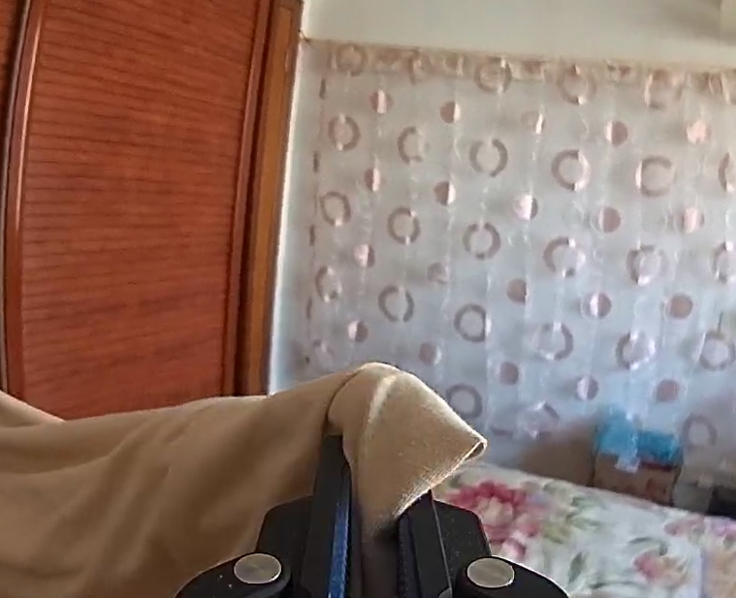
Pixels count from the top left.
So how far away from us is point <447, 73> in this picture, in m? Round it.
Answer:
2.19 m
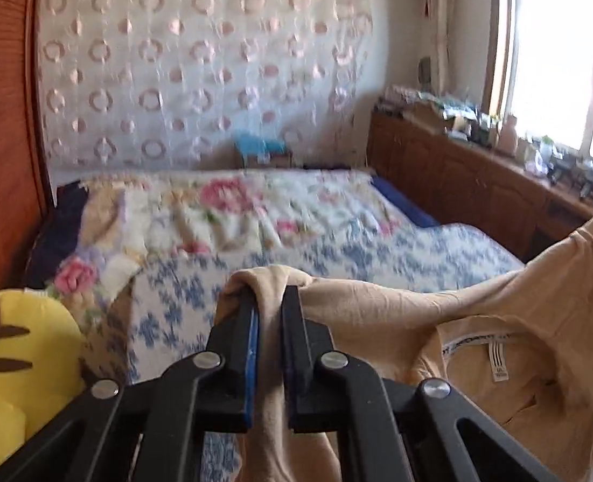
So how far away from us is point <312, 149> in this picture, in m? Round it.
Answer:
2.26 m
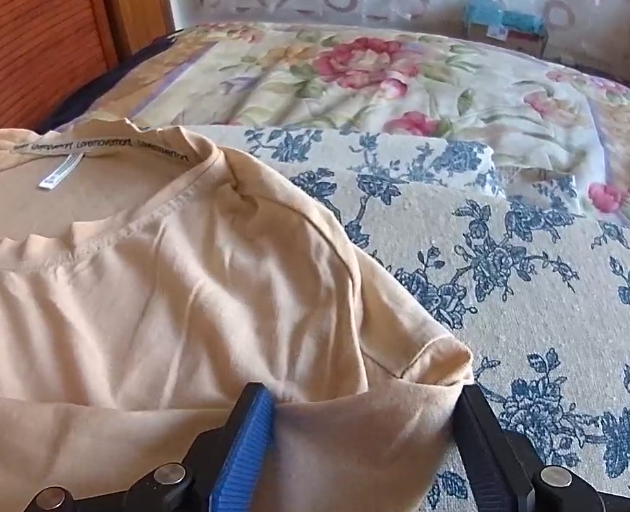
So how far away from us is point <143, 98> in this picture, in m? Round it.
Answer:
0.81 m
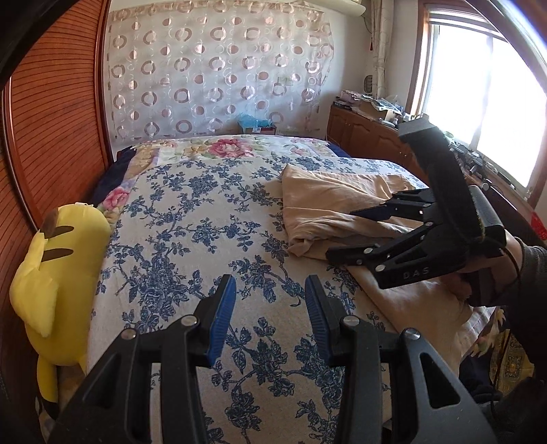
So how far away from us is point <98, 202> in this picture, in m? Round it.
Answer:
0.56 m
